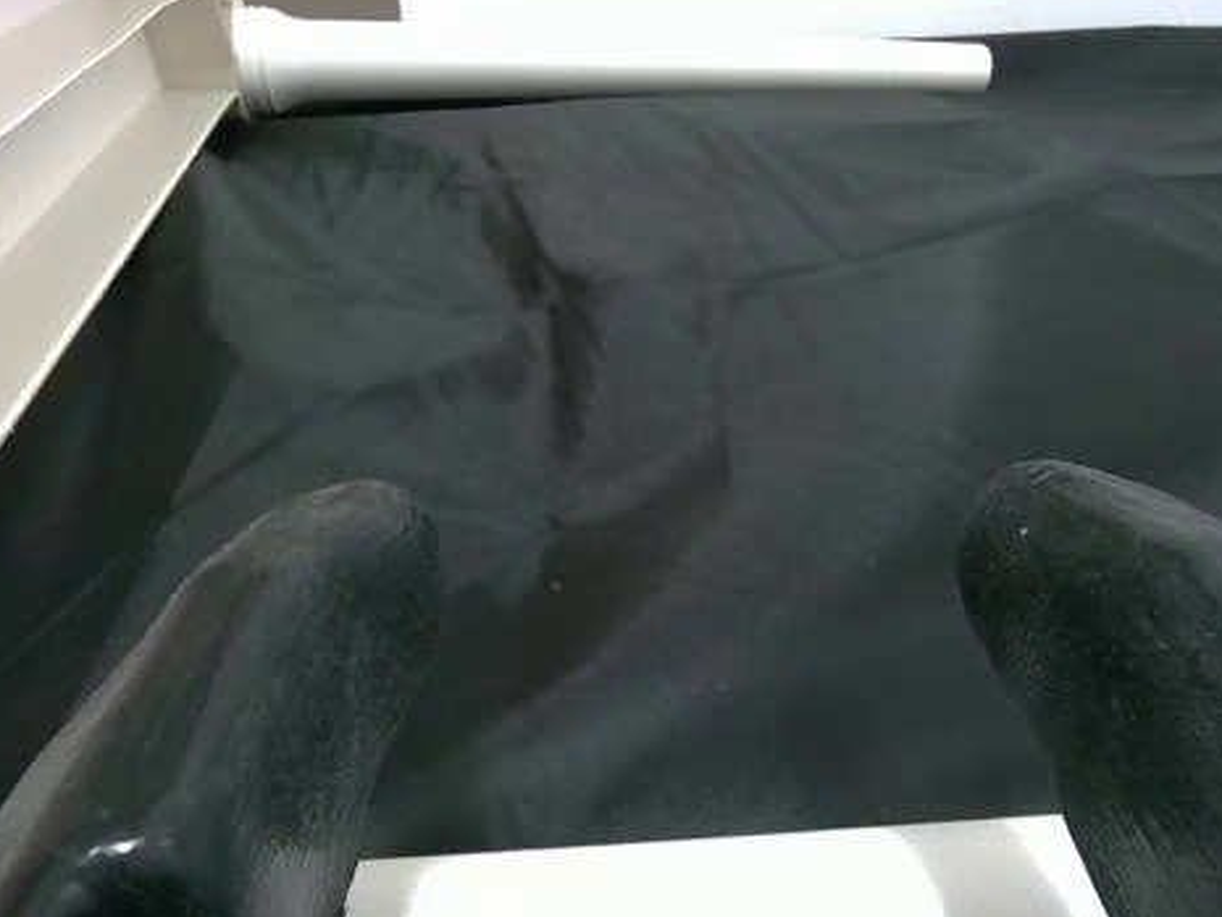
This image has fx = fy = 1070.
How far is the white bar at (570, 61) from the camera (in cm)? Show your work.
Actual size ≈ 35.3 cm
Edge pixels: (237, 61), (989, 61)
Size in pixels = 989 − 237 = 752 px
Depth = focal length × actual size ÷ size in pixels = 1070 × 35.3 ÷ 752 = 50.2 cm
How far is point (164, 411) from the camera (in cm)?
26.5
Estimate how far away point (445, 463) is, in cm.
24.9
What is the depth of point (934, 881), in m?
0.11
